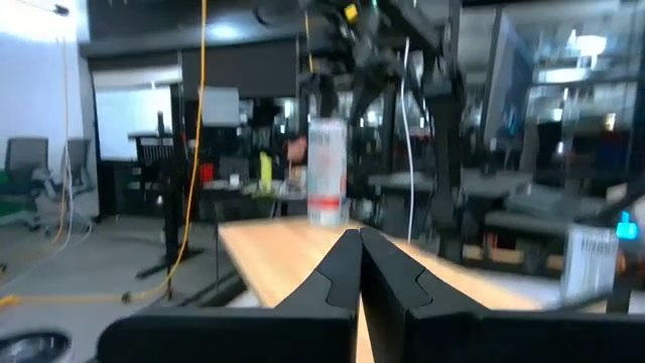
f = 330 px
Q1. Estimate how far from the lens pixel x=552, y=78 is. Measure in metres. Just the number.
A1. 3.146

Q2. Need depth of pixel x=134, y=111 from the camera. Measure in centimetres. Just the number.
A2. 371.9

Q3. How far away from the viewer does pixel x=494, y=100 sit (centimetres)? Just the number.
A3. 110.6

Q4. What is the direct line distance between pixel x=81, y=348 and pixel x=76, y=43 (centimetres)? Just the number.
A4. 360.5

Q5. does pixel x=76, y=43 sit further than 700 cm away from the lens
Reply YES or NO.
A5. NO

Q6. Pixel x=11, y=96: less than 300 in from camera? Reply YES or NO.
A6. YES

